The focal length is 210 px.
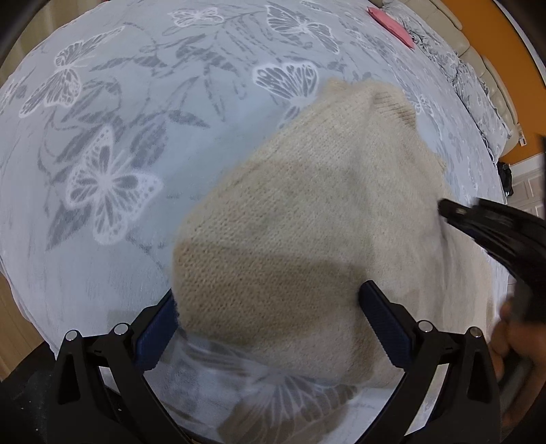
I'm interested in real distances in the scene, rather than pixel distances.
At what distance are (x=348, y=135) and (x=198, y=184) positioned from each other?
0.094m

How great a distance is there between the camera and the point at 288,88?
15.5 centimetres

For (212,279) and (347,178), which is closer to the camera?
(212,279)

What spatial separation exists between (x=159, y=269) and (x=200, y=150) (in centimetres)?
7.4

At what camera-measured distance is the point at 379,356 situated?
4.17 inches

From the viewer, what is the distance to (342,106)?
0.115 meters

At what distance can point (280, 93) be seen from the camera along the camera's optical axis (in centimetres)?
15.1

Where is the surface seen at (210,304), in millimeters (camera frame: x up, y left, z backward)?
(-31, 24, -74)

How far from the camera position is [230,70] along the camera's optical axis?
0.139 m

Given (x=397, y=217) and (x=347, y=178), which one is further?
(x=397, y=217)

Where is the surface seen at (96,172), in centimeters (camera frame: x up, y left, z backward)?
(3.1, 10.8, -9.3)

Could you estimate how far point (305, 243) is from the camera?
9.5 cm

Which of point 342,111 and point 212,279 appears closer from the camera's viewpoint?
point 212,279

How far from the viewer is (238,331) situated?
7.7 centimetres

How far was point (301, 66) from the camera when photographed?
170mm

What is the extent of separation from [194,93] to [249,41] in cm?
10.3

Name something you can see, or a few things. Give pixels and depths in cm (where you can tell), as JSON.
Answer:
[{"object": "beige knit sweater", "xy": [307, 205], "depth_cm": 9.7}, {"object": "butterfly-print bed cover", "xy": [137, 102], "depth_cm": 10.8}, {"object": "grey pillows", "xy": [478, 85]}]

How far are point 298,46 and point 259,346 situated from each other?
0.909ft
